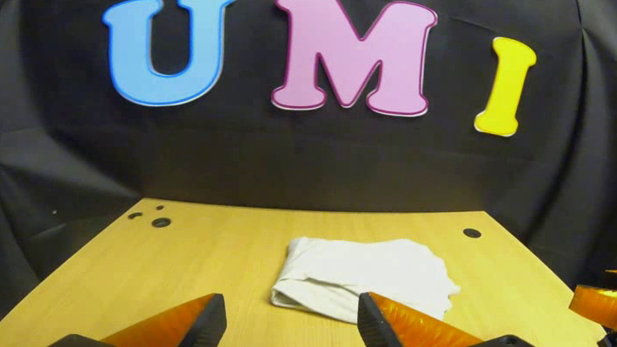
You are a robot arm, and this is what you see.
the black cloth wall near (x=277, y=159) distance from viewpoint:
65.4 cm.
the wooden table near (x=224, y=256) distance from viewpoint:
54.4 cm.
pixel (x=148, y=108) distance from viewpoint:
55.8 cm.
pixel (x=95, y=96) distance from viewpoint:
52.4 cm.
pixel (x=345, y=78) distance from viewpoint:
55.0 cm.
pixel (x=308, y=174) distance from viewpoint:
67.8 cm.
